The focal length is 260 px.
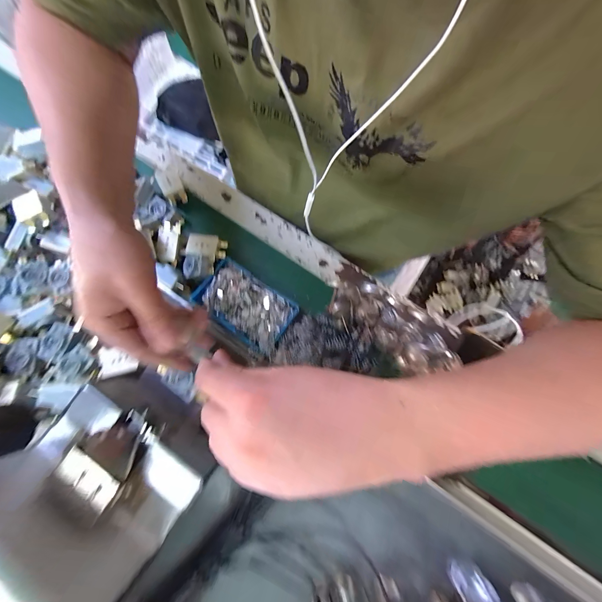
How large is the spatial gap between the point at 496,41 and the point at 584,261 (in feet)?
0.453

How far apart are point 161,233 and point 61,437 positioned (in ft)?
0.769

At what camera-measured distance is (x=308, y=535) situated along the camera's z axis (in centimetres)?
23.5

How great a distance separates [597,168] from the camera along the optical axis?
0.474 ft

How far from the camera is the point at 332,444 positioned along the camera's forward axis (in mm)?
144

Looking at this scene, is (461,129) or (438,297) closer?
(461,129)

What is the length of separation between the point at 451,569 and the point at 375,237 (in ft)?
1.159

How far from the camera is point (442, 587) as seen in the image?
0.786ft

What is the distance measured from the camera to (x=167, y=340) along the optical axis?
211 mm

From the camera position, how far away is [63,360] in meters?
0.274

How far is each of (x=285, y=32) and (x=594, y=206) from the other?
0.232 meters

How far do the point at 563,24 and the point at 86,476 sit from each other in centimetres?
36.6

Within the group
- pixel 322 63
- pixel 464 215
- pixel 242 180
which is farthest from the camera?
pixel 242 180

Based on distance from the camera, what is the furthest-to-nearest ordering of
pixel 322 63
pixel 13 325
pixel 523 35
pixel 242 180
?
pixel 242 180
pixel 13 325
pixel 322 63
pixel 523 35

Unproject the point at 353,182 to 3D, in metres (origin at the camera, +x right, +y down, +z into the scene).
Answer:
(0.058, -0.131, 0.291)

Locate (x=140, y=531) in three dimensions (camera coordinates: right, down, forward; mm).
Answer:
(-117, 167, 190)

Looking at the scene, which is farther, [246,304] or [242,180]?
[242,180]

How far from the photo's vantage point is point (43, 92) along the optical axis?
8.77 inches

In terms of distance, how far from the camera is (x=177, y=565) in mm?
242

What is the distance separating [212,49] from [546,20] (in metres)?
0.252

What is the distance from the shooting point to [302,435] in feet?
0.467

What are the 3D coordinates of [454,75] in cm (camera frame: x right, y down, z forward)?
(9.1, -13.3, 15.8)

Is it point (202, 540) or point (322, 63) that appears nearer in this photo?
point (322, 63)
